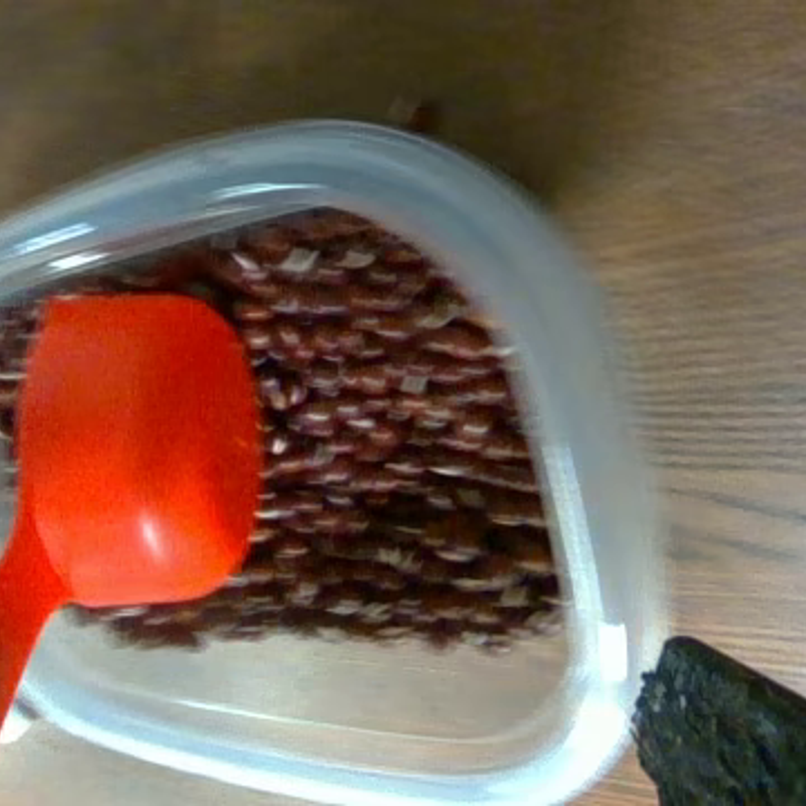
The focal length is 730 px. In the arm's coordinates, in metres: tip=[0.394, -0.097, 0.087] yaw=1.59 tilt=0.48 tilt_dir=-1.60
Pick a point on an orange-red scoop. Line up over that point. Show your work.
Orange-red scoop: pixel (137, 446)
Going straight down, the gripper lands at: (431, 497)
Gap right in the picture ≈ -0.039 m
Gap up in the picture ≈ 0.017 m
Picture right, in the arm's axes = (cos(yaw), sin(yaw)) = (cos(1.59), sin(1.59)) = (-0.019, 1.000)
Picture up, in the arm's axes = (-sin(yaw), cos(yaw)) = (-1.000, -0.019)
Move = gap right · picture right + gap up · picture up = -0.039 · (-0.019, 1.000) + 0.017 · (-1.000, -0.019) = (-0.016, -0.039) m
Target = tip + move = (0.394, -0.097) + (-0.016, -0.039) = (0.378, -0.136) m
Distance to move = √((-0.016)² + (-0.039)²) = 0.042 m
Already lined up (within 0.02 m)? 0.042 ≥ 0.02, so no
